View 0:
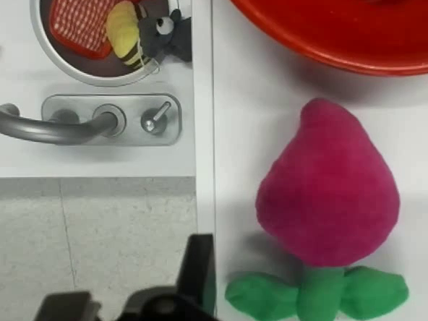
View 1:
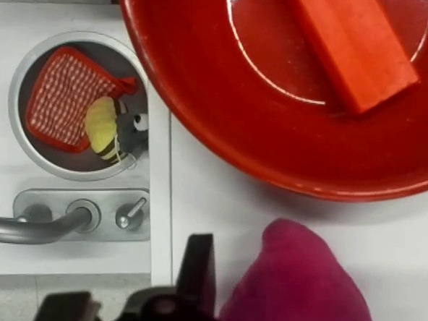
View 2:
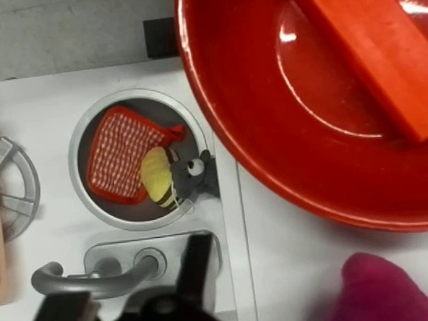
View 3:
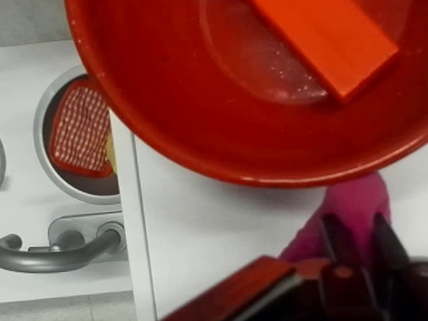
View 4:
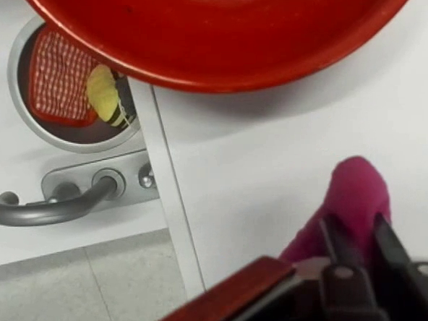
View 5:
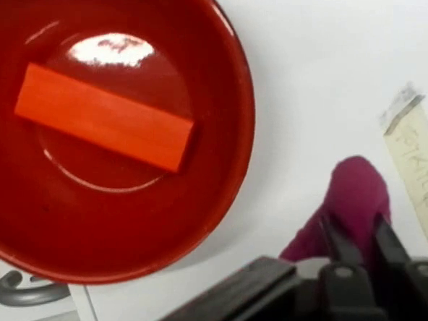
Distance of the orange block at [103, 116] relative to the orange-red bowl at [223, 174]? 7.0 cm
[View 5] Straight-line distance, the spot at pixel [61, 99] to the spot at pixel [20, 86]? 2.5 cm
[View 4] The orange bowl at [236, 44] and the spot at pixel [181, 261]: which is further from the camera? The spot at pixel [181, 261]
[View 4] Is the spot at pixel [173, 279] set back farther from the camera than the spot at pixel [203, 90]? Yes
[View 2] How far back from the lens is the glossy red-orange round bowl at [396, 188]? 20.1 cm
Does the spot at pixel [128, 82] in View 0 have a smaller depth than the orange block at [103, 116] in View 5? No
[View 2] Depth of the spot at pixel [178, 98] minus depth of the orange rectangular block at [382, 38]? 41.6 cm
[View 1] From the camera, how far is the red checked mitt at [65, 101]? 62.1 cm
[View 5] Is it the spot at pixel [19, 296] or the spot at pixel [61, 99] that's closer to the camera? The spot at pixel [61, 99]
